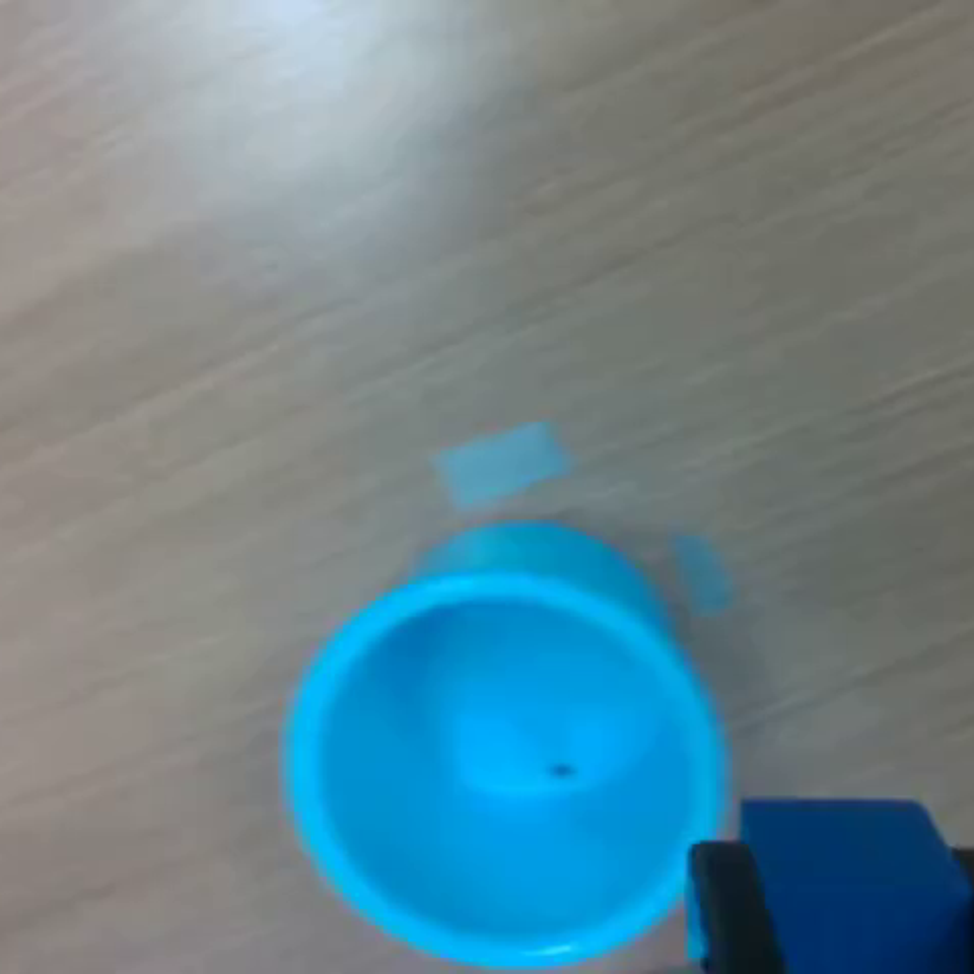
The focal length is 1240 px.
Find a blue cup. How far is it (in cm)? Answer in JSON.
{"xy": [506, 751], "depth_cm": 35.5}
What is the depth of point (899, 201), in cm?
32.0
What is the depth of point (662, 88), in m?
0.314
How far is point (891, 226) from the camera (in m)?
0.321
